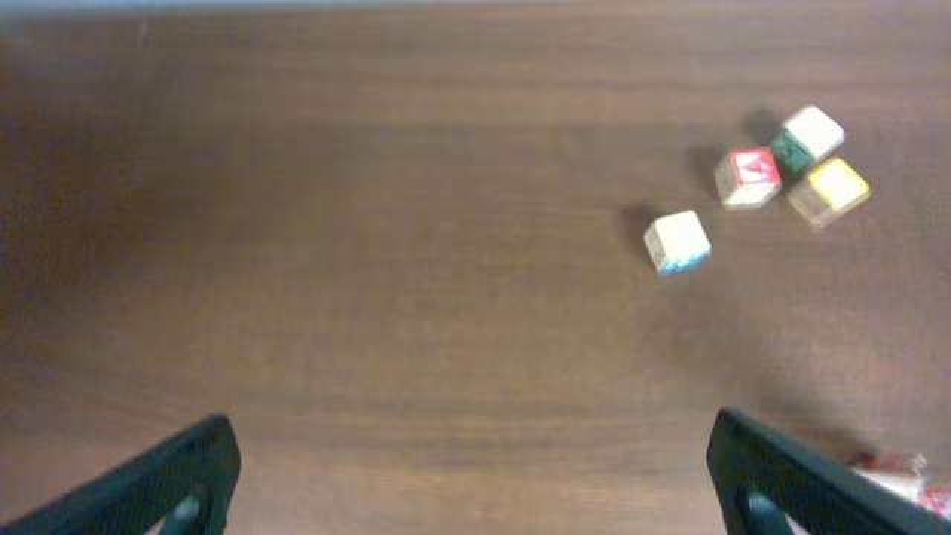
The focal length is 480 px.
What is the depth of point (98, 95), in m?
0.453
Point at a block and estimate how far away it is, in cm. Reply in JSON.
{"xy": [675, 237], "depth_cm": 33.6}
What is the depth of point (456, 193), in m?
0.393
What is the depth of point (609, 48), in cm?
43.2
